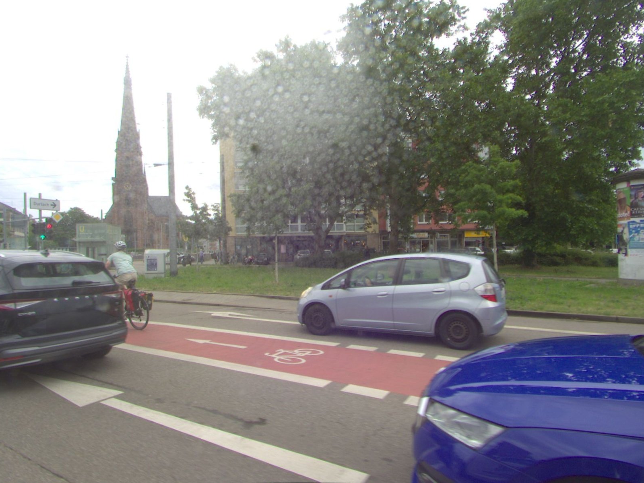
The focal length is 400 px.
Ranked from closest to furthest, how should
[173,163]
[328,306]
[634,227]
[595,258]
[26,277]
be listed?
[26,277]
[328,306]
[634,227]
[173,163]
[595,258]

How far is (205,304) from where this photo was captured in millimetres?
12377

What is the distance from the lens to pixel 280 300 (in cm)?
1286

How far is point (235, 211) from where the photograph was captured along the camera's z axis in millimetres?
41596

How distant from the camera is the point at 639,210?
1527cm

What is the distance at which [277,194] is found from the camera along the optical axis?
17.7 meters

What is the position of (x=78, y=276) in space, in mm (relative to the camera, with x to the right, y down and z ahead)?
(-3538, 486, 5534)

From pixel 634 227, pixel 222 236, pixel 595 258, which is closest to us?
pixel 634 227

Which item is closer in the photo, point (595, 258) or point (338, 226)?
point (595, 258)

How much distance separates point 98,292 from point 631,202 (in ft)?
58.9

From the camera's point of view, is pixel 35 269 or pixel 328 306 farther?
pixel 328 306

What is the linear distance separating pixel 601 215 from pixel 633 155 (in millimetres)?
4019

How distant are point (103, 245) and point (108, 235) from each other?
1043 millimetres

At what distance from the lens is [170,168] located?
22219mm

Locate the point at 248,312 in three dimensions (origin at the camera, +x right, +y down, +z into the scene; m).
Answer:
(-1.97, 1.82, 10.40)

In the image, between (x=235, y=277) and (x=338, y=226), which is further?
(x=338, y=226)

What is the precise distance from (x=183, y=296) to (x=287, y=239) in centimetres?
3664

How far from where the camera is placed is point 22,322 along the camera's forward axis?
4133mm

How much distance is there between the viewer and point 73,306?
453cm

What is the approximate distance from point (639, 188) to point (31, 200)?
25437 millimetres

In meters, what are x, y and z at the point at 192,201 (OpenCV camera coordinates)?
(-9.19, -2.74, 27.69)

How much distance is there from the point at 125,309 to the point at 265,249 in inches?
1799

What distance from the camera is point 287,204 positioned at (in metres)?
17.6
